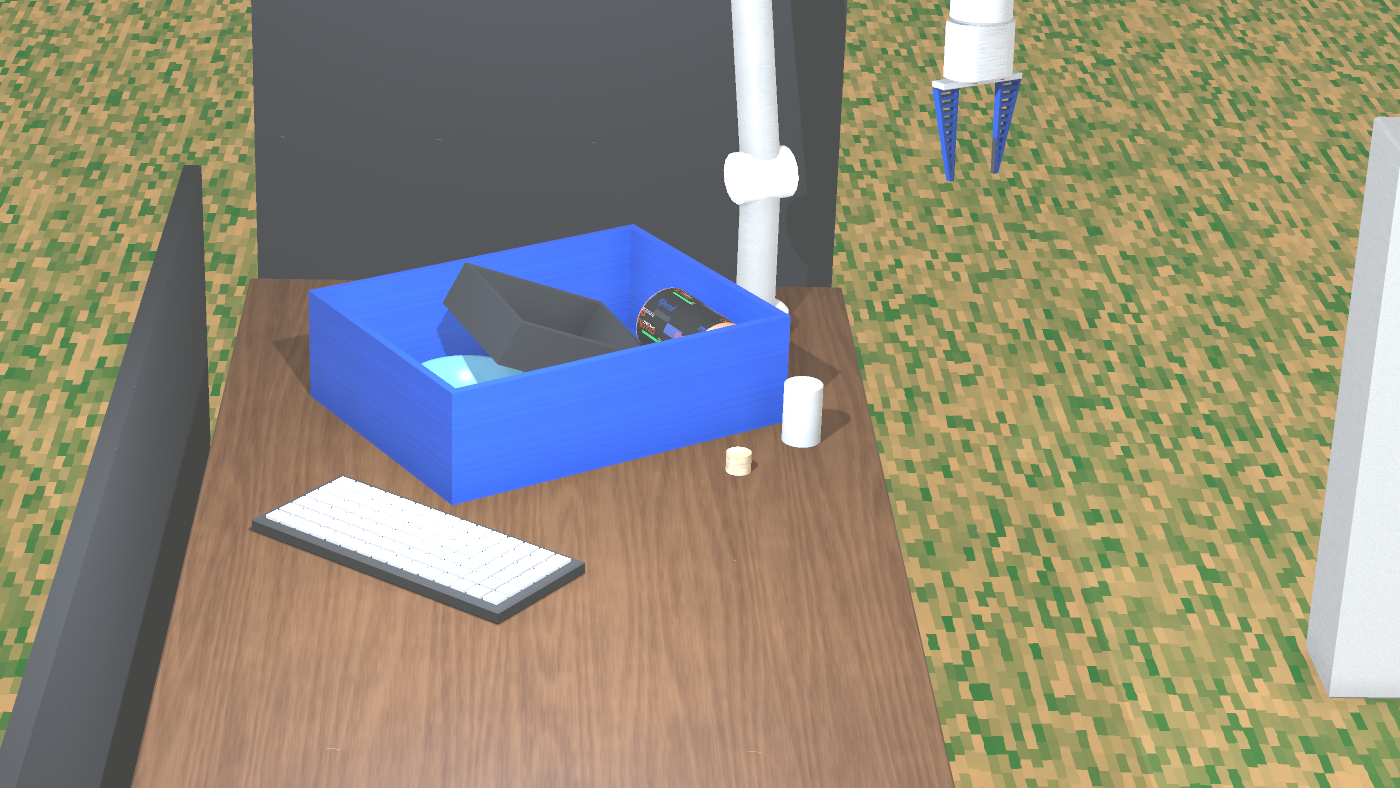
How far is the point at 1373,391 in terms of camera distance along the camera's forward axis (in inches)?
159.37

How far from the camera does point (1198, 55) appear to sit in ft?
22.531

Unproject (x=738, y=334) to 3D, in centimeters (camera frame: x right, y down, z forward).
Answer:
(3.9, -6.1, 317.0)

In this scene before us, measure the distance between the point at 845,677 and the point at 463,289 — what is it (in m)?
0.689

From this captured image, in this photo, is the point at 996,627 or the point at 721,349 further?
the point at 996,627

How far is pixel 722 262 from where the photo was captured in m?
3.803

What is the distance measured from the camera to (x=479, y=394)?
9.881ft

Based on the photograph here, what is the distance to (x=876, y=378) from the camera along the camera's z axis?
517.9cm

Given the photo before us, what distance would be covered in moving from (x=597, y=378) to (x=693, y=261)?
29.0 centimetres

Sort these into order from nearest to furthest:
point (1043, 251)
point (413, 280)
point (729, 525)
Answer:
1. point (729, 525)
2. point (413, 280)
3. point (1043, 251)

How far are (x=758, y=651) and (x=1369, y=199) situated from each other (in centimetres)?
158.8

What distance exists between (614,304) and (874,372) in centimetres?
180.5

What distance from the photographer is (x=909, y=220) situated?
586.4cm

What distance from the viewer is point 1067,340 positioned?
5357 mm

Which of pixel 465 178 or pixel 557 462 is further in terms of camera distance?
pixel 465 178

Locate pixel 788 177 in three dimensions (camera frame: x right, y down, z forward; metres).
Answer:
(0.096, -0.235, 3.366)

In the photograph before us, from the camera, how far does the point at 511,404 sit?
9.967 ft
